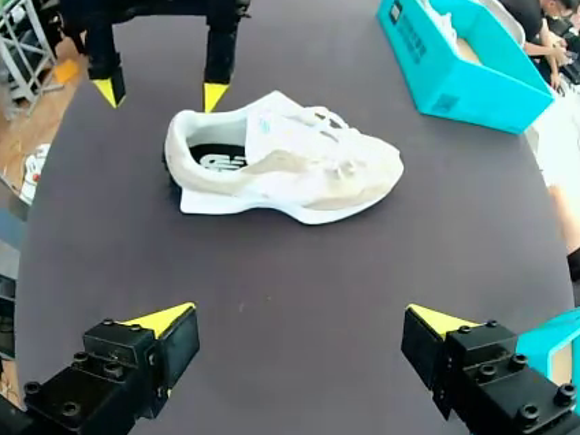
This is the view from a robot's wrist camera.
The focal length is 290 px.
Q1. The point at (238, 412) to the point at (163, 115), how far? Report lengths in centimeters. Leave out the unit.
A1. 41.7

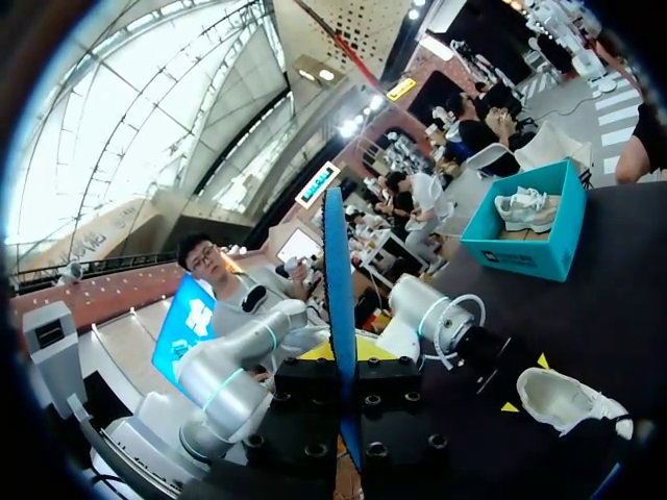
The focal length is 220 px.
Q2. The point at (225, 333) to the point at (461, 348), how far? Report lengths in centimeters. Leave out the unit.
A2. 87.5

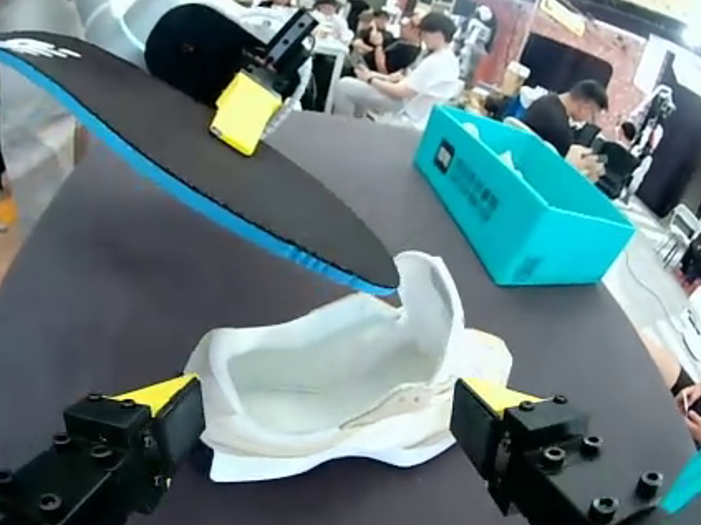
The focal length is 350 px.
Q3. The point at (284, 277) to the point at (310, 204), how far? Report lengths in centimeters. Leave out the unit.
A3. 25.1

